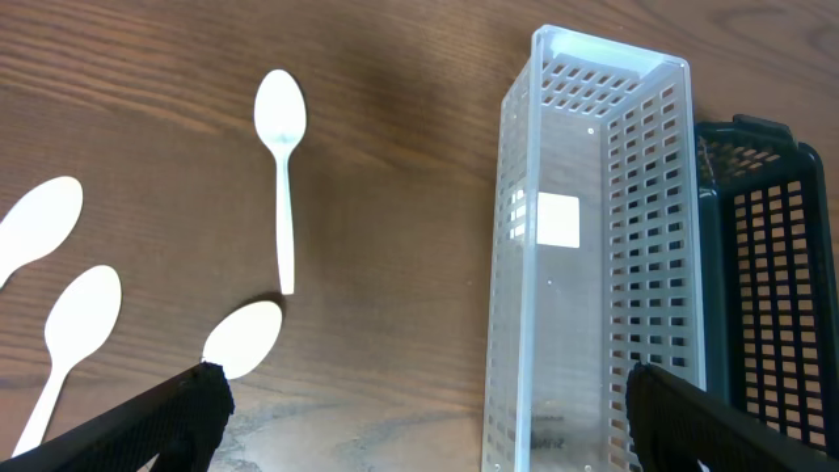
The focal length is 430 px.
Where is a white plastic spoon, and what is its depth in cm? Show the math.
Location: (39, 222)
Endpoints: (12, 207), (54, 249)
Span in pixels = √((54 - 12)² + (249 - 207)²) = 59 px
Actual span ≈ 3.8 cm
Distance = focal length × actual span / span in pixels = 430 × 3.8 / 59 = 27.7 cm
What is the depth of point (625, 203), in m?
0.359
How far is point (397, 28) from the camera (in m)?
0.371
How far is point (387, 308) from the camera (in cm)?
32.6
